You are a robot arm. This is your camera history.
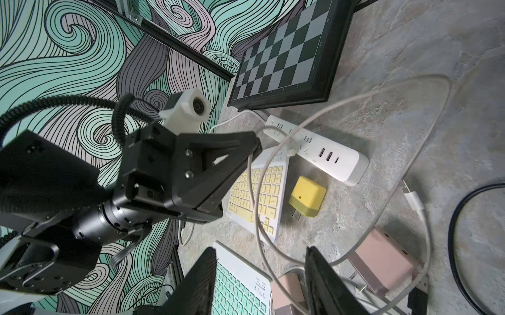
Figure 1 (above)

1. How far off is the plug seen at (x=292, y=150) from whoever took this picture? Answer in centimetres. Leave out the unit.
29.1
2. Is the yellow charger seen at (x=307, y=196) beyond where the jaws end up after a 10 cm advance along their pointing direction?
yes
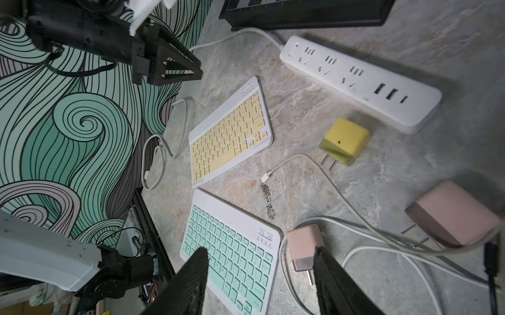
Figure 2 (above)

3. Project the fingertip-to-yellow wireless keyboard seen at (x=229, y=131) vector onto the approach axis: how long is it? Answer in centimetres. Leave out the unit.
30.0
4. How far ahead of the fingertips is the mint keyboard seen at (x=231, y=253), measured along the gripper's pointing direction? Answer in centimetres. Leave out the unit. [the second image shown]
14.7
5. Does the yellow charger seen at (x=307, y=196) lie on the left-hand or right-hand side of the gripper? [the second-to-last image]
right
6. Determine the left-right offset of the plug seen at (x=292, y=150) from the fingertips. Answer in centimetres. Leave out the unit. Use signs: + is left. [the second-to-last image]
-5.5
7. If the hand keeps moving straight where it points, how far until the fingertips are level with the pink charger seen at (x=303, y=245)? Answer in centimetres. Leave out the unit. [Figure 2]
8.7
